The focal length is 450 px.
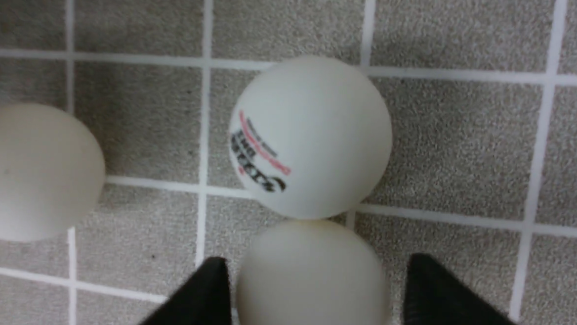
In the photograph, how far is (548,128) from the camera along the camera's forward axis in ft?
0.39

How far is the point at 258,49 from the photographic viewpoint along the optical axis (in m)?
0.14

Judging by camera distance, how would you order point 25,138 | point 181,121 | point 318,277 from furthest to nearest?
point 181,121 > point 25,138 > point 318,277

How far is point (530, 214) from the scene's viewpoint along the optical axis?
123 mm

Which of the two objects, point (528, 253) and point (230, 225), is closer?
point (528, 253)

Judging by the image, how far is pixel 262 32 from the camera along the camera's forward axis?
0.443ft

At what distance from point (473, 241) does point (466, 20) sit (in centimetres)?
6.1

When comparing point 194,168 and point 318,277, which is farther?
point 194,168

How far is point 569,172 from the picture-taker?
11.9cm

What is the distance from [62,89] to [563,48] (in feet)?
0.50

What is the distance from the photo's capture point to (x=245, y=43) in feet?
0.45

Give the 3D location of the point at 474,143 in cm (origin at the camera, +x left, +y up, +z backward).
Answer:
(-5.2, 0.5, -12.4)

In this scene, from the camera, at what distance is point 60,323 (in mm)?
168

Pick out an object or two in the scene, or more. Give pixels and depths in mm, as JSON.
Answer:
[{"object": "logo ball", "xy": [311, 136], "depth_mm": 96}]

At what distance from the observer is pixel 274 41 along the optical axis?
13.5 cm

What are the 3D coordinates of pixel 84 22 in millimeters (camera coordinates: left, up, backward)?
(66, 45, -149)

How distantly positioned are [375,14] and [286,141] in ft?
0.18

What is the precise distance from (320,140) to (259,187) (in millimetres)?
18
